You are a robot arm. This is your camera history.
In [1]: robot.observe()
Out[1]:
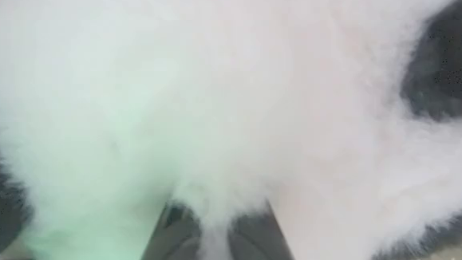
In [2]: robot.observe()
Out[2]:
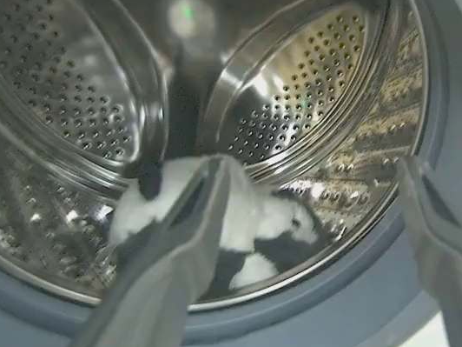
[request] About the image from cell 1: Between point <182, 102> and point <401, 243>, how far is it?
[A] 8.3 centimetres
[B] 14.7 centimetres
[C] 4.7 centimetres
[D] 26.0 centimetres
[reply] [A] 8.3 centimetres
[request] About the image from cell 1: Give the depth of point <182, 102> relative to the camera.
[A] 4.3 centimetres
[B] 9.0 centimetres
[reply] [B] 9.0 centimetres
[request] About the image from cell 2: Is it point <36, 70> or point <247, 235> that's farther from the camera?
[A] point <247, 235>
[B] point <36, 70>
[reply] [B] point <36, 70>
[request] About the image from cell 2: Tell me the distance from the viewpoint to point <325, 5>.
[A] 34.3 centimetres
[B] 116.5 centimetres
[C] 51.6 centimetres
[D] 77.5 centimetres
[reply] [C] 51.6 centimetres
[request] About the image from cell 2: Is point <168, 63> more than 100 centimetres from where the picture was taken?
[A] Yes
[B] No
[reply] [B] No
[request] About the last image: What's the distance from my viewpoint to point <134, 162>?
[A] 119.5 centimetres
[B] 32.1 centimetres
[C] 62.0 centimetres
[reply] [C] 62.0 centimetres
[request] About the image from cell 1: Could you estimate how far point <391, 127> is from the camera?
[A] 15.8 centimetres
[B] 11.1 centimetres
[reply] [B] 11.1 centimetres
